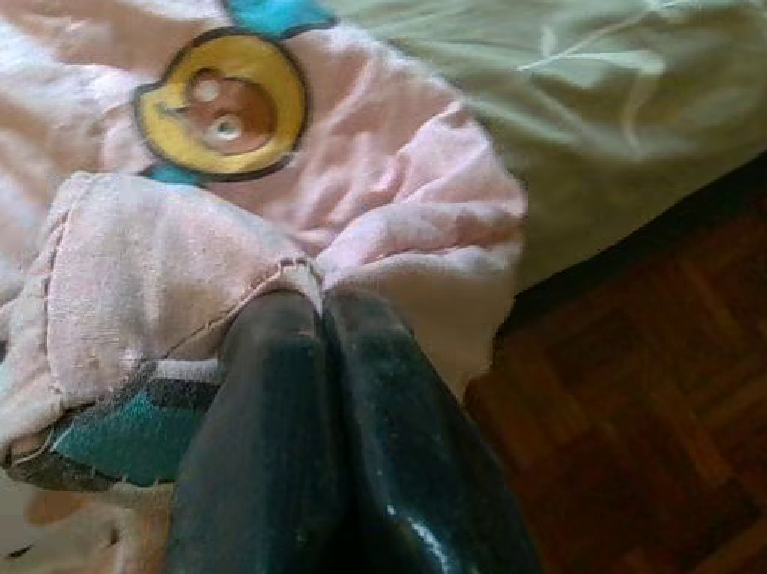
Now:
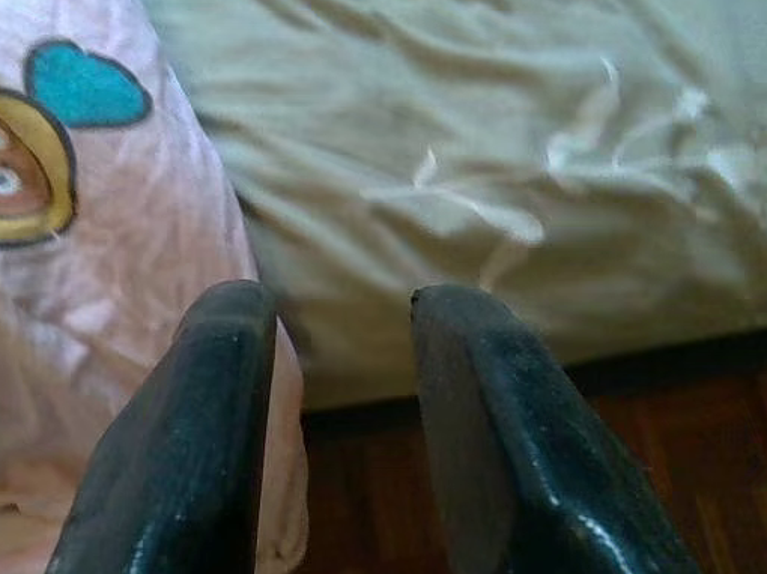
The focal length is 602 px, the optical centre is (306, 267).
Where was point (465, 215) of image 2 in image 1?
[598, 65]
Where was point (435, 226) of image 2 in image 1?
[580, 80]
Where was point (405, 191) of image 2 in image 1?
[542, 61]
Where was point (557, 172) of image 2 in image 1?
[658, 7]
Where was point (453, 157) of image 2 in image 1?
[567, 22]
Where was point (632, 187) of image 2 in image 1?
[715, 5]
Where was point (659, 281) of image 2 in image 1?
[755, 82]
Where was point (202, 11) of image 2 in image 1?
out of view
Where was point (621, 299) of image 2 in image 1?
[730, 107]
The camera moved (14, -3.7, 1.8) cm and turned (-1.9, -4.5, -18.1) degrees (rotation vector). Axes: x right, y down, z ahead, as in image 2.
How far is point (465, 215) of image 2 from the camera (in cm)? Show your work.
Match in image 1: (598, 65)
Lens distortion: small
With the camera's turn undone = (598, 65) rotated by (1.9, 4.5, 18.1) degrees = (717, 147)
Shift in x = 717 - 465 = 252 px
Pixels from centre = 717 - 306 = 411 px
Depth = (focal length · move right - pixels from centre · move ahead) / shift = (602 · 14 - 411 · 1.8) / 252 = (8428 - 739.8) / 252 = 7688.2 / 252 = 30.5 cm
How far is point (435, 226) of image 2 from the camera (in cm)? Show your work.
Match in image 1: (580, 80)
Lens distortion: small
With the camera's turn undone = (580, 80) rotated by (1.9, 4.5, 18.1) degrees = (692, 157)
Shift in x = 692 - 435 = 257 px
Pixels from centre = 692 - 306 = 386 px
Depth = (focal length · move right - pixels from centre · move ahead) / shift = (602 · 14 - 386 · 1.8) / 257 = (8428 - 694.8) / 257 = 7733.2 / 257 = 30.1 cm
